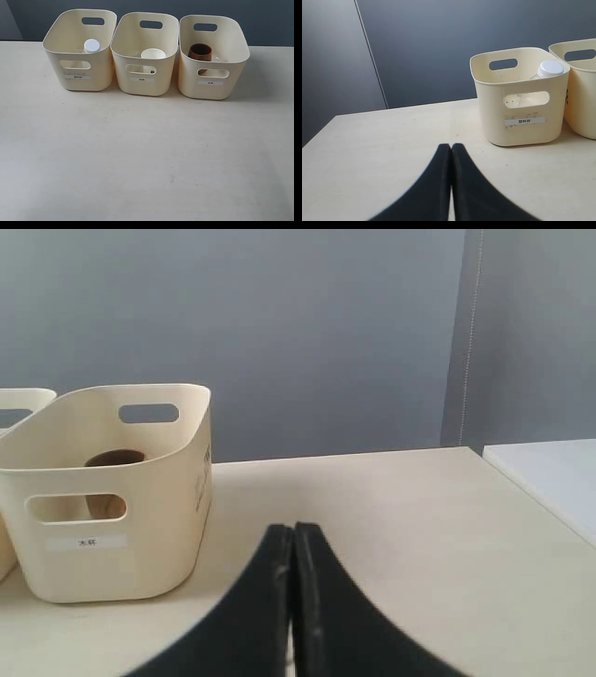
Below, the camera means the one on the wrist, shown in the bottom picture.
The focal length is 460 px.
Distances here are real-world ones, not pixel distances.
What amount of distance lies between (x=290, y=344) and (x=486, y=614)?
2.063 ft

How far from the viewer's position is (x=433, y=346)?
3.071ft

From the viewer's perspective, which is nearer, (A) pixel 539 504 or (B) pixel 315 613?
(B) pixel 315 613

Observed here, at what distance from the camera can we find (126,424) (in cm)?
59.2

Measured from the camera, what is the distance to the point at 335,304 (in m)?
0.882

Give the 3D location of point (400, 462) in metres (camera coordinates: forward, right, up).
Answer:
(0.675, 0.152, -0.043)

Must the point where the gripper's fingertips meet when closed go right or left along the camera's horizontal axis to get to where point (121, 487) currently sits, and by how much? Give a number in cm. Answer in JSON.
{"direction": "left", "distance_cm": 13.8}

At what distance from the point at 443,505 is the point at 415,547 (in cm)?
9.9

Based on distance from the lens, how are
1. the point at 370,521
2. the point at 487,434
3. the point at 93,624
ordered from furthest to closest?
1. the point at 487,434
2. the point at 370,521
3. the point at 93,624

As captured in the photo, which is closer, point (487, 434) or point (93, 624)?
point (93, 624)

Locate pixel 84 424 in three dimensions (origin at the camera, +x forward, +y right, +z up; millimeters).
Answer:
(558, -257, 11)

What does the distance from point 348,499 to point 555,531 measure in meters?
0.230

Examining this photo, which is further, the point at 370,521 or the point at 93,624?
the point at 370,521

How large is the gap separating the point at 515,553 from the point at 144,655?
363mm

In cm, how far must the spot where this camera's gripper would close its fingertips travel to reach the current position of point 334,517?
43.2

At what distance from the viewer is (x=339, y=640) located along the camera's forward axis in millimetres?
68

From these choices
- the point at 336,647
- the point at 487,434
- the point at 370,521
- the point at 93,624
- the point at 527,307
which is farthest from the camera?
the point at 487,434

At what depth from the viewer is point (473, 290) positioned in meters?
0.870

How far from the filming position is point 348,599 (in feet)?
0.267

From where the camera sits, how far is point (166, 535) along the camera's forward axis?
0.405 m

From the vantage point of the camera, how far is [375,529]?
518 millimetres

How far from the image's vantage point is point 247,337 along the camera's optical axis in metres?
0.889

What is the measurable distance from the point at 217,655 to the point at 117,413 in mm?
569

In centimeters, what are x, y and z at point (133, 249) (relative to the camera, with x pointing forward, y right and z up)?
(80.8, -28.4, 32.1)

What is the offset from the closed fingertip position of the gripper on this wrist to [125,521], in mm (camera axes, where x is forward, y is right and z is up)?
(262, -141, -41)

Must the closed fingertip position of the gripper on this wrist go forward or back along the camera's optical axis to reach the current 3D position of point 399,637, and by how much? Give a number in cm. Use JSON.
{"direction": "back", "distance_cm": 5.0}

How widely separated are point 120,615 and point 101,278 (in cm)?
62.9
